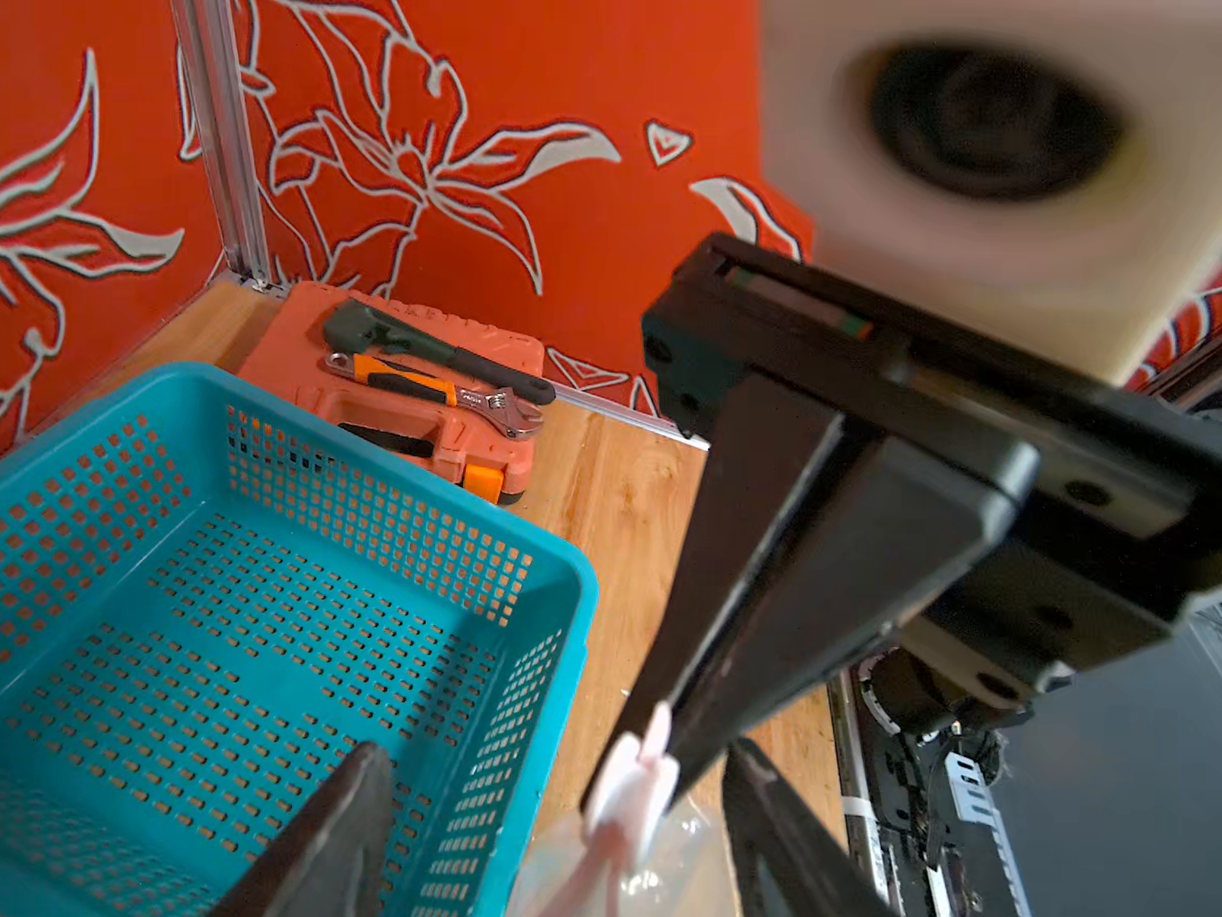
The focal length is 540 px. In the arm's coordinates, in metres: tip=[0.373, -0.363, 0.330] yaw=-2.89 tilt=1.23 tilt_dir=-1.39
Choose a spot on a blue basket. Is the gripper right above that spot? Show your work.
Blue basket: pixel (91, 674)
Spot straight below the gripper: (458, 909)
Gap right in the image: about -0.247 m
Gap up in the image: about 0.115 m
Image right, in the arm's axes = (cos(yaw), sin(yaw)) = (cos(-2.89), sin(-2.89)) = (-0.969, -0.249)
Image up, in the arm's axes = (-sin(yaw), cos(yaw)) = (0.249, -0.969)
Move = gap right * image right + gap up * image up = -0.247 * (-0.969, -0.249) + 0.115 * (0.249, -0.969) = (0.268, -0.050) m
Target = tip + move = (0.373, -0.363) + (0.268, -0.050) = (0.641, -0.413) m
Distance to move = sqrt(0.268^2 + (-0.050)^2) = 0.273 m
Lined up (within 0.02 m)? 0.273 >= 0.02, so no
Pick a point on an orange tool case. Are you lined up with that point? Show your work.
Orange tool case: pixel (446, 439)
Spot straight below the gripper: (458, 909)
Gap right in the image: about -0.046 m
Gap up in the image: about 0.311 m
Image right, in the arm's axes = (cos(yaw), sin(yaw)) = (cos(-2.89), sin(-2.89)) = (-0.969, -0.249)
Image up, in the arm's axes = (-sin(yaw), cos(yaw)) = (0.249, -0.969)
Move = gap right * image right + gap up * image up = -0.046 * (-0.969, -0.249) + 0.311 * (0.249, -0.969) = (0.122, -0.290) m
Target = tip + move = (0.373, -0.363) + (0.122, -0.290) = (0.495, -0.653) m
Distance to move = sqrt(0.122^2 + (-0.290)^2) = 0.315 m
Lined up (within 0.02 m)? 0.315 >= 0.02, so no
